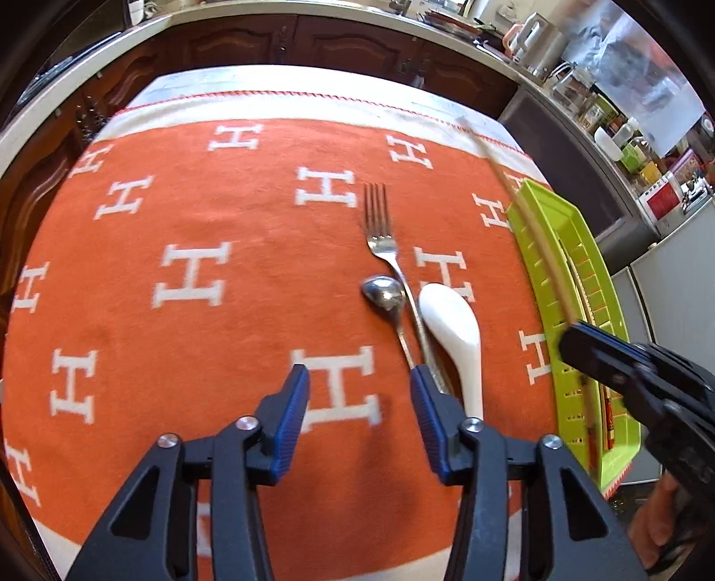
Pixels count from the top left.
Question: What's the depth of the spot at pixel <499, 445> in this frame?
[A] 0.099 m
[B] 0.152 m
[C] 0.065 m
Answer: C

Question: Give me the depth of the spot at pixel <135, 421>.
[A] 0.228 m
[B] 0.022 m
[C] 0.047 m
[D] 0.104 m
Answer: D

Question: Between the spot at pixel <587, 282> and the spot at pixel <190, 470>, how far is it?
[A] 0.377 m
[B] 0.666 m
Answer: A

Question: For this image, determine the depth of the spot at pixel <472, 374>.
[A] 0.263 m
[B] 0.090 m
[C] 0.154 m
Answer: C

Question: Give me the range from the camera to the spot at pixel <264, 293>.
[A] 0.291 m
[B] 0.155 m
Answer: B

Question: Please report the distance between the lens and the spot at pixel <190, 470>.
[A] 0.060 m
[B] 0.096 m
Answer: A

Question: Of the spot at pixel <587, 282> and the spot at pixel <250, 339>, which has the smaller depth?
[A] the spot at pixel <587, 282>
[B] the spot at pixel <250, 339>
Answer: B

Question: If you measured straight from the spot at pixel <264, 293> to the spot at pixel <250, 339> with a ruler, what would you get?
[A] 0.029 m
[B] 0.015 m
[C] 0.008 m
Answer: A

